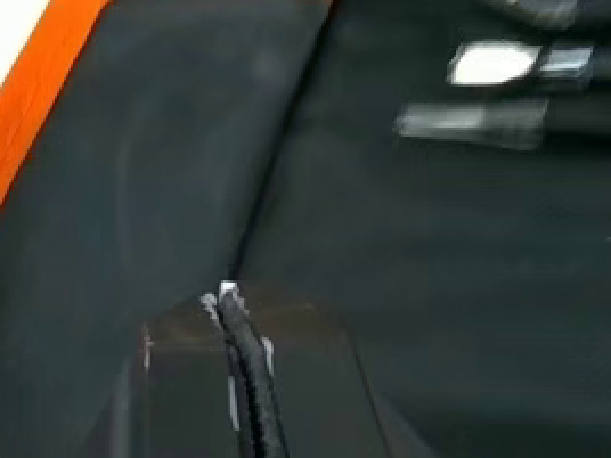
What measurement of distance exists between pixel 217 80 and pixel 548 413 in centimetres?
8.8

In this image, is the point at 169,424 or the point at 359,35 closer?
the point at 169,424

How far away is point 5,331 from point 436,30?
10.3 centimetres

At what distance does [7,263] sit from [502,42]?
10.2 centimetres

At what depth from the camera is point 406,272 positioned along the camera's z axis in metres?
0.160

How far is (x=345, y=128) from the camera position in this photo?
0.588ft

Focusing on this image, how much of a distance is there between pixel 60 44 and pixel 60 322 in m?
0.055

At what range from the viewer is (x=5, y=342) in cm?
14.8

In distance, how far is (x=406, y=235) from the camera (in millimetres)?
165

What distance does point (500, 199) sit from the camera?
0.544ft

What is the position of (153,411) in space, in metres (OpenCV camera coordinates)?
(-0.012, 0.014, 0.069)

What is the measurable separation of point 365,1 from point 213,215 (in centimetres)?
6.1

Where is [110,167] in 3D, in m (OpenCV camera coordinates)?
(-0.037, -0.012, 0.169)

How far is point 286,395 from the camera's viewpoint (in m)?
0.072

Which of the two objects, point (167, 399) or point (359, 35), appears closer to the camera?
point (167, 399)

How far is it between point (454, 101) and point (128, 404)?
122 millimetres

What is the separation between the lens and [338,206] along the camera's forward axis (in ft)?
0.557

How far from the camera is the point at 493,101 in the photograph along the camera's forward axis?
0.177 meters

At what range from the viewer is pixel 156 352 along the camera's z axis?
0.247 feet

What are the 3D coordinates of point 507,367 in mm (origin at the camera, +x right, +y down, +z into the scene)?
(30, 21, 147)
